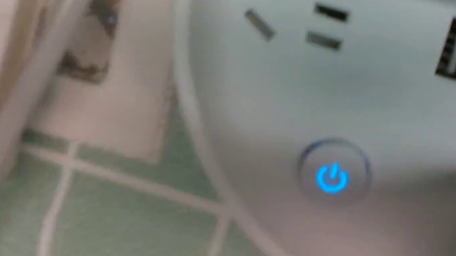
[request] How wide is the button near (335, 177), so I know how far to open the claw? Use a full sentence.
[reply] A grasp on the button near (335, 177) requires a jaw opening of about 1.6 cm.
